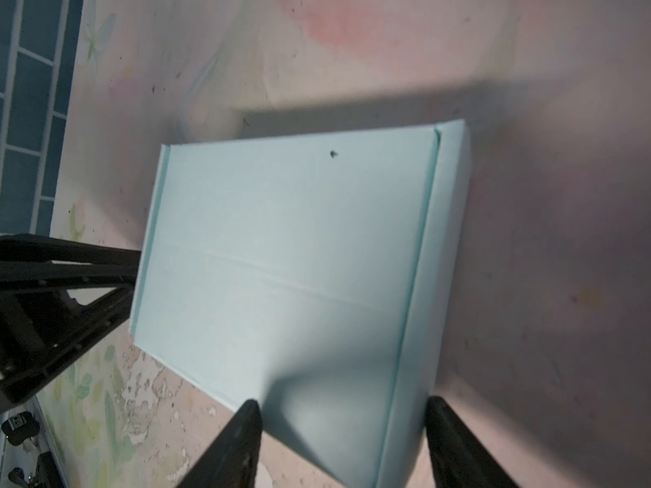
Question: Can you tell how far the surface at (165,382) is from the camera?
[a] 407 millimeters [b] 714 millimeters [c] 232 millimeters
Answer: c

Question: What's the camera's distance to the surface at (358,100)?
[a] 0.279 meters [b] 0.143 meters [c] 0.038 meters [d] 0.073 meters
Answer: b

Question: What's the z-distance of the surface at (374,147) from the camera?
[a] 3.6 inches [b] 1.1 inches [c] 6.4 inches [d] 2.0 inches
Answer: a

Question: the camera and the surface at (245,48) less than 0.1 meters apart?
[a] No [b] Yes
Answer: a

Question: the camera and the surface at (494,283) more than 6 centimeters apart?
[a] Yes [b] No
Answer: a

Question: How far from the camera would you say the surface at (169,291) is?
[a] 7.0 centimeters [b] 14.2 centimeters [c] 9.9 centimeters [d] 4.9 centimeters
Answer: b

